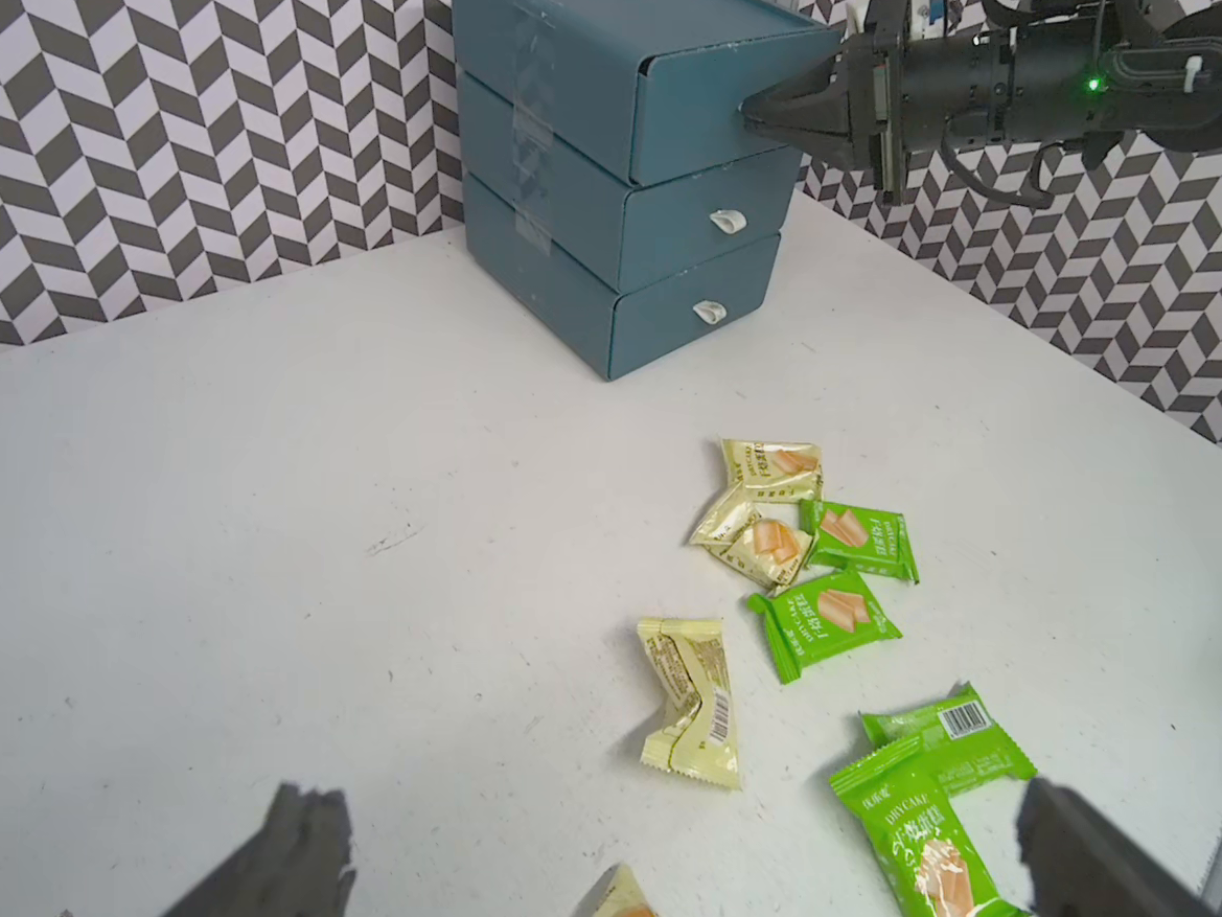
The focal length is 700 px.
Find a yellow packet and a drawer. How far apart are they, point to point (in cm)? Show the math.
Yellow packet: at (689, 748), depth ≈ 34.6 cm
Drawer: at (633, 234), depth ≈ 47.3 cm
Gap across the image ≈ 26.5 cm
Depth gap = 47.3 − 34.6 = 12.7 cm
Straight-line distance = √(gap across the image² + depth gap²) = √(26.5² + 12.7²) = 29.4 cm
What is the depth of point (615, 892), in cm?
31.0
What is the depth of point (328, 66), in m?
0.54
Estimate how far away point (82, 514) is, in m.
0.41
